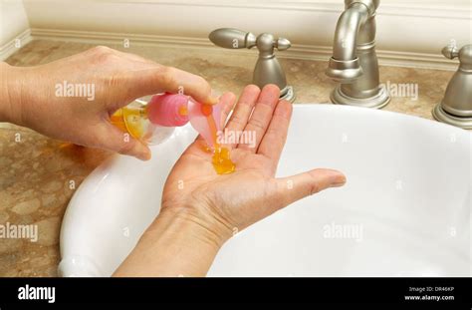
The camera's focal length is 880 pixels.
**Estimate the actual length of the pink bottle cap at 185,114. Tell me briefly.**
Best guess, 6.5 cm.

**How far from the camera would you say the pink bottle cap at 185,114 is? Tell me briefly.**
Close to 74.9 cm.

